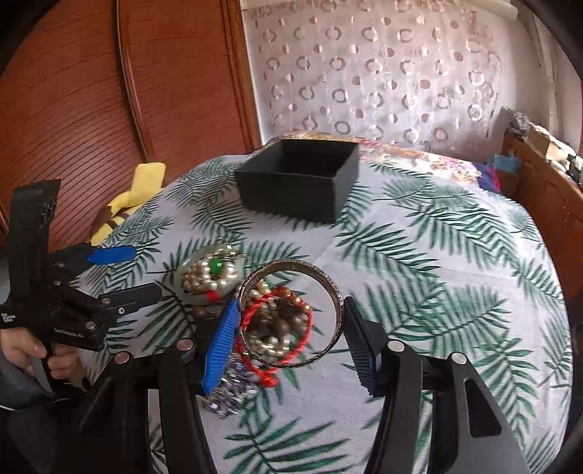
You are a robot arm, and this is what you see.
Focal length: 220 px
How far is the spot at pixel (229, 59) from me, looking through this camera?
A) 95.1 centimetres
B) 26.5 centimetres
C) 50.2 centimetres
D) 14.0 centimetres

A)

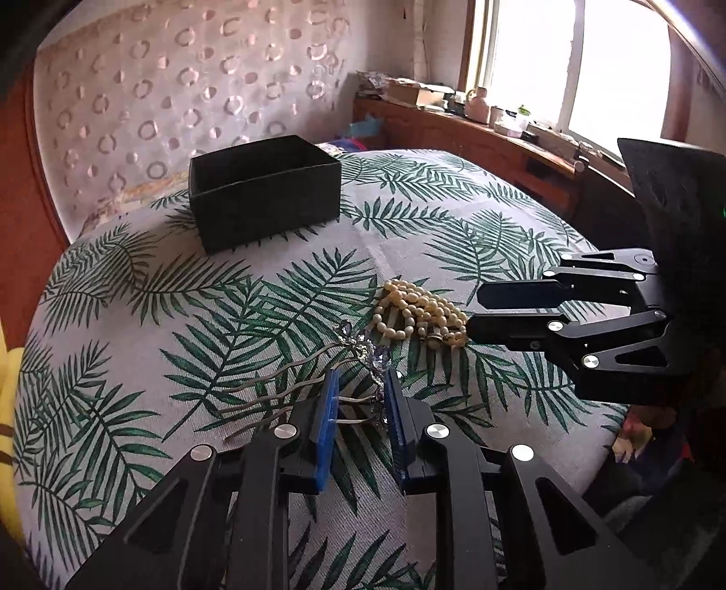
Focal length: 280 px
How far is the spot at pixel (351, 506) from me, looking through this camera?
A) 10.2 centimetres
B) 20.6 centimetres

A)

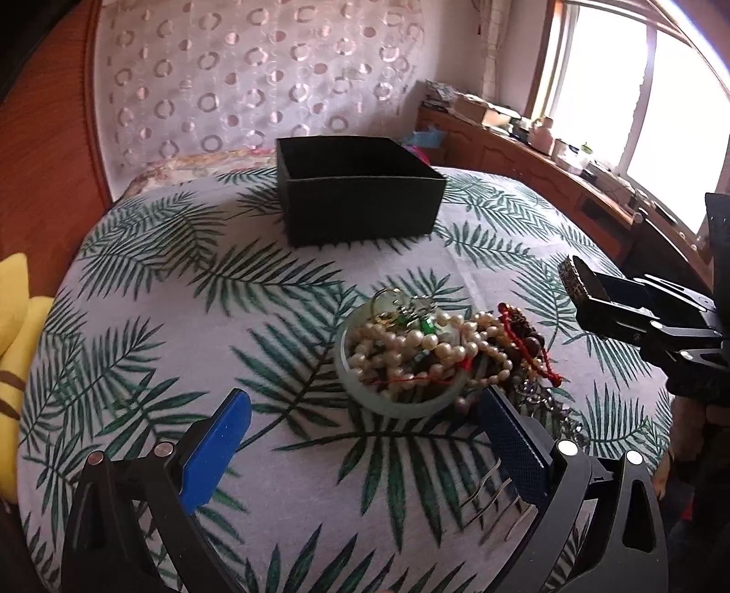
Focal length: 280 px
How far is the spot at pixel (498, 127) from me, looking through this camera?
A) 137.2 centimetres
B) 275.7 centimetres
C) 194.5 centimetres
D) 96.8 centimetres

A)

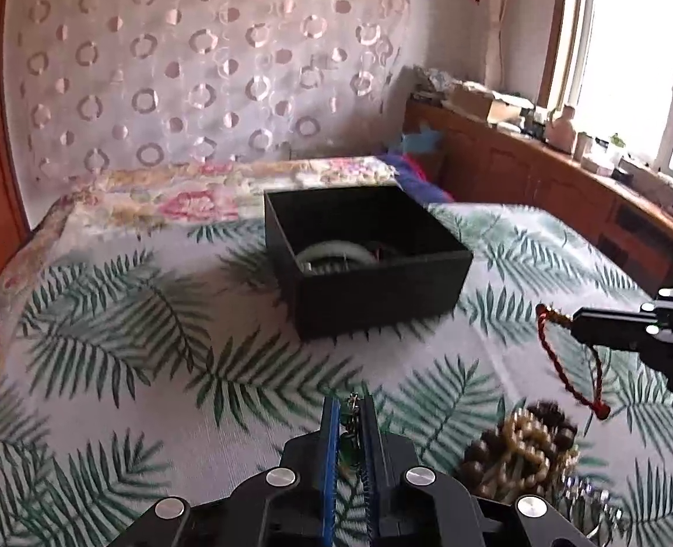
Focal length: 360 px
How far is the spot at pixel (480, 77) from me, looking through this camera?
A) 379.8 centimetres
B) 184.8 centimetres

B)

